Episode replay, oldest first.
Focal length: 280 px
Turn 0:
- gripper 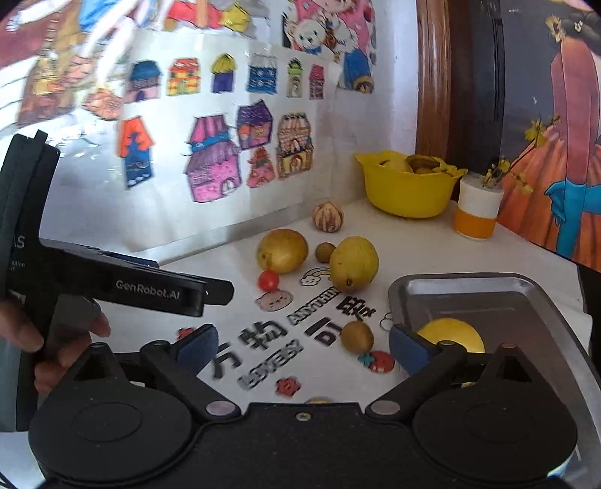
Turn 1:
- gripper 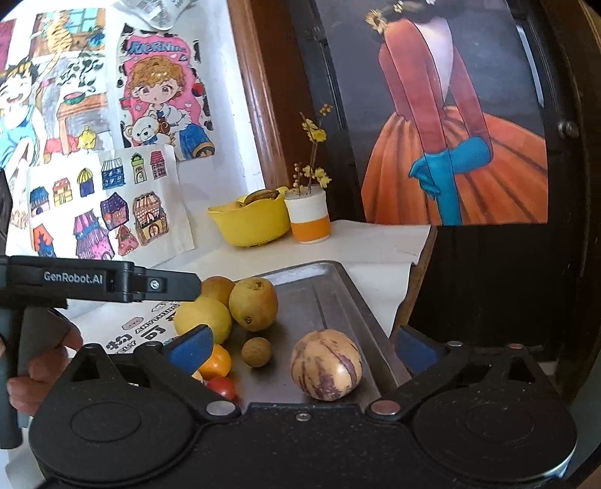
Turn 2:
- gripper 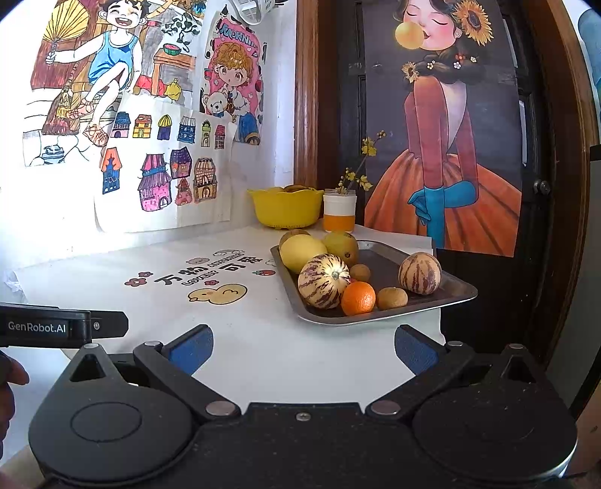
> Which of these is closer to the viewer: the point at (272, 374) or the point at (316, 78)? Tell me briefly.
The closer one is the point at (272, 374).
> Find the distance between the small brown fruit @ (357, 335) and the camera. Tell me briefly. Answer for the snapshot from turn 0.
It's about 21.9 cm away.
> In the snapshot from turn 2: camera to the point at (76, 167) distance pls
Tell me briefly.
Roughly 31.4 cm from the viewpoint.
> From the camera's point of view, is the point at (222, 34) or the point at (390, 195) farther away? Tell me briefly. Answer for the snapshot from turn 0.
The point at (390, 195) lies farther out.
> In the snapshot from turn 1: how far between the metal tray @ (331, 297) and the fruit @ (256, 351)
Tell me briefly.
Somewhere around 11.9 cm.
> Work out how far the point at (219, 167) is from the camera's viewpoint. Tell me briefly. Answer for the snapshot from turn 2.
Its depth is about 62.3 cm.
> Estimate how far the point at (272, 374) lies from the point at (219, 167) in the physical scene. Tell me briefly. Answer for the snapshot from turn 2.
Around 56.7 cm.
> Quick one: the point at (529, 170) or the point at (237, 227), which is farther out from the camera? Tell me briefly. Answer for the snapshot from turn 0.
My answer is the point at (529, 170).
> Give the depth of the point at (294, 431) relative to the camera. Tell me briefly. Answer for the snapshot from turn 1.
4.9 cm from the camera.
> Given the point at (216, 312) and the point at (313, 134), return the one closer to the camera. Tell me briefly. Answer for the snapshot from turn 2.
That would be the point at (216, 312).
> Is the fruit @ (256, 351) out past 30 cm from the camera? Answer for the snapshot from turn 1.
No
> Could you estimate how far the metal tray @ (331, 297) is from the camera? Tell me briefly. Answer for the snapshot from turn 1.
31.5 cm or so.
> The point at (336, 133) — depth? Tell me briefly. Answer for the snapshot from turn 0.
46.5 cm, roughly.
